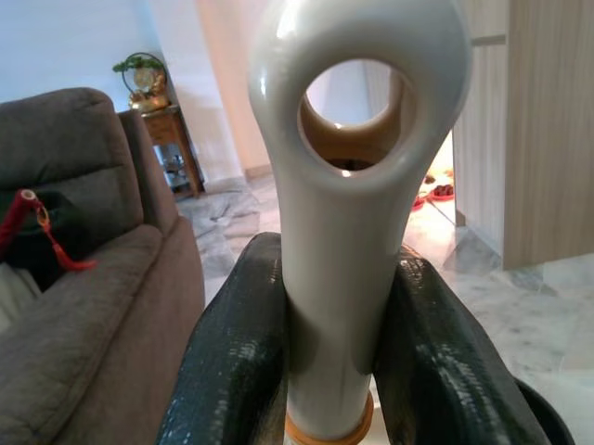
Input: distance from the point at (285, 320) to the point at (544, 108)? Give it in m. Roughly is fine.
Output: 1.27m.
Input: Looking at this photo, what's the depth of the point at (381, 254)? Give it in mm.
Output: 61mm.
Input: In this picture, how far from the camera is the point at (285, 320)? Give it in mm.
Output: 66mm.
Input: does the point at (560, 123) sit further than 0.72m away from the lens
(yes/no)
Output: Yes.
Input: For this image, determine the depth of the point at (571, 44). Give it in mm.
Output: 1010mm.
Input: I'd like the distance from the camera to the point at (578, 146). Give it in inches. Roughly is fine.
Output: 45in.
